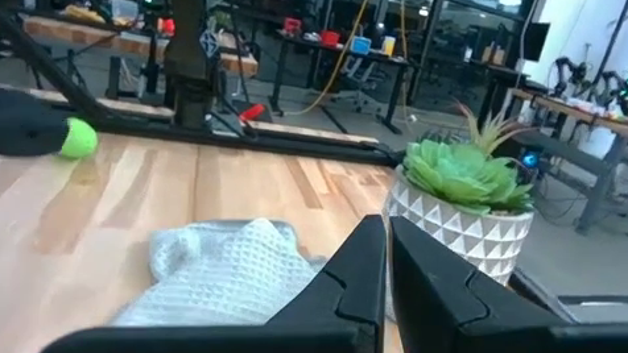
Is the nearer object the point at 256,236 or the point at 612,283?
the point at 256,236

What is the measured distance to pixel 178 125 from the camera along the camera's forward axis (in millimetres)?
734

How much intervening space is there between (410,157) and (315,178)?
1.106 feet

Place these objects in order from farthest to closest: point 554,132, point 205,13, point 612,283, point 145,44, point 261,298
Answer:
1. point 554,132
2. point 612,283
3. point 145,44
4. point 205,13
5. point 261,298

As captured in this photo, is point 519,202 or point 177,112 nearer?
point 519,202

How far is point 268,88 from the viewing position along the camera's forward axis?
4001 mm

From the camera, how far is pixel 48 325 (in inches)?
12.81

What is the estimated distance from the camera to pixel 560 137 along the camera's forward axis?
3.35 metres

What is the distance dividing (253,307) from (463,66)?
4.71 metres

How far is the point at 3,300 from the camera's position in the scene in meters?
0.34

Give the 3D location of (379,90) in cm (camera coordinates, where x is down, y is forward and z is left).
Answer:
(-88.1, 430.6, -67.0)

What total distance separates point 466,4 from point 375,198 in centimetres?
441.7

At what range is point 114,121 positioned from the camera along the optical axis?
70.4 cm

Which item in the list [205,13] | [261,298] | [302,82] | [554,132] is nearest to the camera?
[261,298]

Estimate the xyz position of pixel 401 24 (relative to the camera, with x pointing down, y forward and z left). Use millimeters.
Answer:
(-1600, 4380, -923)

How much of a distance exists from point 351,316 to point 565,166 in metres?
4.06

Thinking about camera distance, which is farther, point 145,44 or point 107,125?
point 145,44

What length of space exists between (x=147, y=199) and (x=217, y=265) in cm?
20.5

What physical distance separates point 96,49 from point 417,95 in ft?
11.84

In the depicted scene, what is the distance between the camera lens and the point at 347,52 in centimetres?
384.9

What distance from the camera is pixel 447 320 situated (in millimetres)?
60

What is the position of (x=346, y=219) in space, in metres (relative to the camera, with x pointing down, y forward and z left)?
(0.057, 0.584, -0.045)

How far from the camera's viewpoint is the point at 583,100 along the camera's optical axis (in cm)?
313.7
